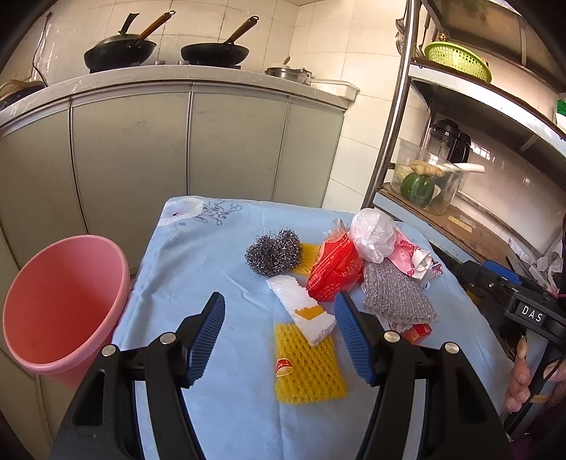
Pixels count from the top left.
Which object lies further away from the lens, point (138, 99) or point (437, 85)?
Point (138, 99).
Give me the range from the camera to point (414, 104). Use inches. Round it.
About 27in.
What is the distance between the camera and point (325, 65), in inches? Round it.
About 37in.
